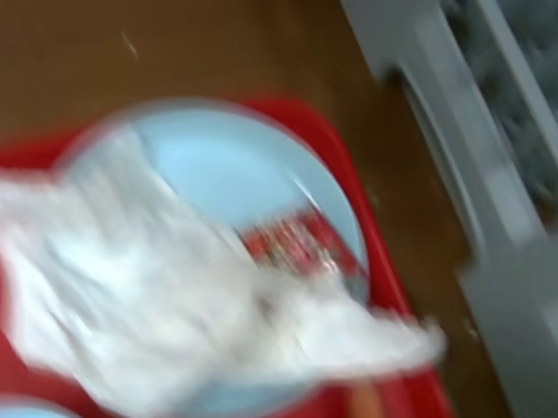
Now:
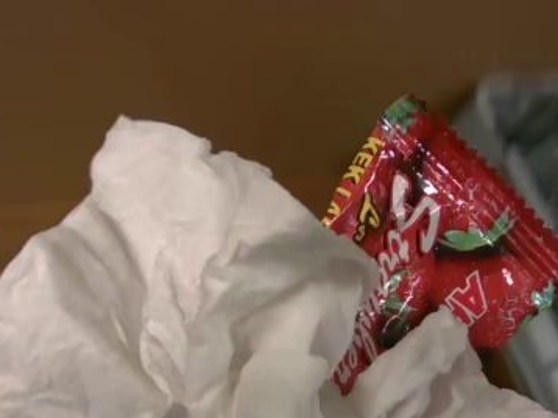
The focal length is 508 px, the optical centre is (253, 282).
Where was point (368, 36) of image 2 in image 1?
out of view
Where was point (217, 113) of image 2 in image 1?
out of view
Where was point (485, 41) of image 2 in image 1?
out of view
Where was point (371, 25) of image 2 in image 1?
out of view
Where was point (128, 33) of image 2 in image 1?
out of view
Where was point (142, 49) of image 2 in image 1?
out of view
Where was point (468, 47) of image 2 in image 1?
out of view
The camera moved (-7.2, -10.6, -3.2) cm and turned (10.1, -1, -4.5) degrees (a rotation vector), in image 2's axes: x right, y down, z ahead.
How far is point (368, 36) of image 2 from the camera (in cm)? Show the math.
In image 1: out of view, so can't triangulate
Estimated depth ≈ 32.3 cm
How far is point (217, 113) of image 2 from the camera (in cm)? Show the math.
In image 1: out of view, so can't triangulate
Estimated depth ≈ 35.8 cm
